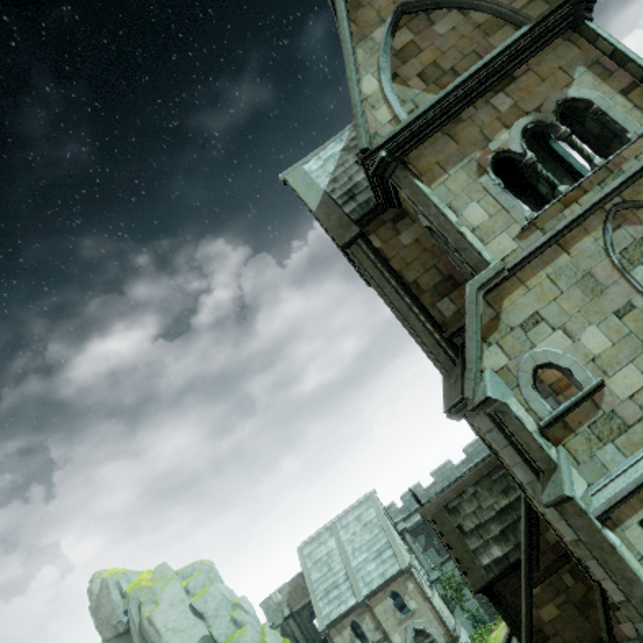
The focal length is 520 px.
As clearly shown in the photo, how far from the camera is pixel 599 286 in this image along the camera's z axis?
10800 mm

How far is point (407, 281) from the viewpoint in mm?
14347

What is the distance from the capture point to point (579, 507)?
987cm

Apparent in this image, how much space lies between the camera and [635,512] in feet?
32.1

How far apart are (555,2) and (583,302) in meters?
7.20

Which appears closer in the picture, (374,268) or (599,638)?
(374,268)

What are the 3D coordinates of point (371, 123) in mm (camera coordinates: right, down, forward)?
(1264, -4913, 12495)

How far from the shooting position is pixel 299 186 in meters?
17.1

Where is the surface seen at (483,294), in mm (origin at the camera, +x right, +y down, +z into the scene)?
(3525, -643, 11288)

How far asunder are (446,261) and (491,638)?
38033 mm

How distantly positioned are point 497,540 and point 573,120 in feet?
49.5

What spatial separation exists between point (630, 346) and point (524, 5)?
841cm

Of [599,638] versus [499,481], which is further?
[499,481]

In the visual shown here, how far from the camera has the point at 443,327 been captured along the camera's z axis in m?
13.9

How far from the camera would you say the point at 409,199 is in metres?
12.3

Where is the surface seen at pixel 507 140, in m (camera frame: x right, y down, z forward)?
(4.39, -4.29, 11.87)

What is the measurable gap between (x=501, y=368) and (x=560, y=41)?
26.3ft

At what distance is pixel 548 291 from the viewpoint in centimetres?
1105

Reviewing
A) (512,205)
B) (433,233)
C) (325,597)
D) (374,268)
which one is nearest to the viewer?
(512,205)

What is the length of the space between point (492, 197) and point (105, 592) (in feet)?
186

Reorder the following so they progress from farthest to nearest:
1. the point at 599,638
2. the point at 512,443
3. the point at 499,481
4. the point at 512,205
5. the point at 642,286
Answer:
the point at 499,481 > the point at 599,638 > the point at 512,443 > the point at 512,205 > the point at 642,286

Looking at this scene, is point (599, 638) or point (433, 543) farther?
point (433, 543)

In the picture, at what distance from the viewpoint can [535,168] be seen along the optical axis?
11640mm
